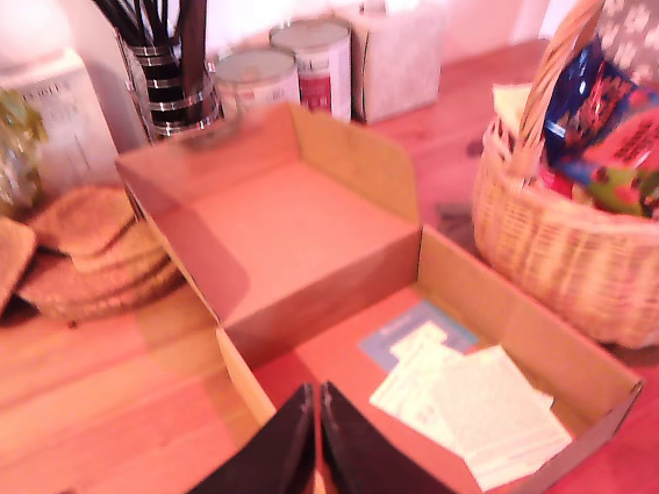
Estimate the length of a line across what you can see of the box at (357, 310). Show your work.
Physical span ≈ 42.9 cm
Opposite edges: (182, 141), (543, 490)
Span in the image = √((543 - 182)² + (490 - 141)²) = 502 px
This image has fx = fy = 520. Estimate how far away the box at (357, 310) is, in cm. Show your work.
Depth = focal length × physical span / span in the image = 520 × 42.9 / 502 = 44.4 cm
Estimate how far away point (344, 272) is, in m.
0.420
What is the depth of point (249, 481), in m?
0.085
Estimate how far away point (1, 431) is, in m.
0.412
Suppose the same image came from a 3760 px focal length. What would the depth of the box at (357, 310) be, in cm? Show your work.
Depth = focal length × physical span / span in the image = 3760 × 42.9 / 502 = 321.3 cm
